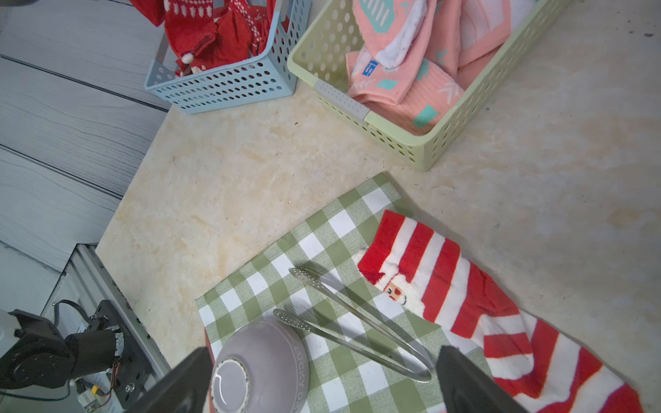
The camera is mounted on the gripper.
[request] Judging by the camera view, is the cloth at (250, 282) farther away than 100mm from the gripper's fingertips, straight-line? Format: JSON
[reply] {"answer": true}
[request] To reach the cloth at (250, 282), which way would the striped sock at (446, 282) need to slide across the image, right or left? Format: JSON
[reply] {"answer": "left"}
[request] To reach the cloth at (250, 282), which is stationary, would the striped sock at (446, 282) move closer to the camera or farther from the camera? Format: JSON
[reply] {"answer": "farther"}
